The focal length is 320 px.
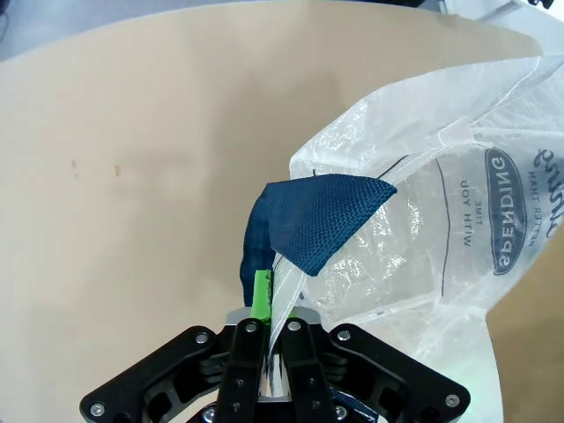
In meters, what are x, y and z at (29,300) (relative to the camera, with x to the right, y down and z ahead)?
(-0.335, 0.094, 0.308)

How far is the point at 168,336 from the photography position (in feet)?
1.17

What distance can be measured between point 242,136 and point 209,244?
0.433 ft

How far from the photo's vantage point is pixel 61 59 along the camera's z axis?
294 mm

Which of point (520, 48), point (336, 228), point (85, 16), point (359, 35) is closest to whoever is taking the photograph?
point (336, 228)

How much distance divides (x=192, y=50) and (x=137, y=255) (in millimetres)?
255

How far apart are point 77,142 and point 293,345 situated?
14.17 inches

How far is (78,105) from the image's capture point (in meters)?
0.31

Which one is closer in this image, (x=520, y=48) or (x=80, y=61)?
(x=80, y=61)

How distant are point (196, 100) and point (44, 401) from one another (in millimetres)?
471

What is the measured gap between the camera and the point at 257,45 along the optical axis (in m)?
0.35

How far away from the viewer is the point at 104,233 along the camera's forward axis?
1.085 ft

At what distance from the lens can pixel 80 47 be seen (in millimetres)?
299

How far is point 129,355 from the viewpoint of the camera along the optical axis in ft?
1.14

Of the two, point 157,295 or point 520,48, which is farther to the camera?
point 520,48

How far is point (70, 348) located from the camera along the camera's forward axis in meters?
0.33

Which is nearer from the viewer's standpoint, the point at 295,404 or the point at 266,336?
the point at 295,404

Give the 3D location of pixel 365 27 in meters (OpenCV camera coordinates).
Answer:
(0.108, -0.280, 0.378)

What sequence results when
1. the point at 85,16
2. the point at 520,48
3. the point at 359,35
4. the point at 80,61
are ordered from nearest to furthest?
the point at 80,61
the point at 359,35
the point at 520,48
the point at 85,16

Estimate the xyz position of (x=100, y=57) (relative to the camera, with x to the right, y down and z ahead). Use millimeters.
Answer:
(-235, -211, 308)

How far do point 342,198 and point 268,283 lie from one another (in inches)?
2.09

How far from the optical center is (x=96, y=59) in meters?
0.31

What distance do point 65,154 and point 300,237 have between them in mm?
351
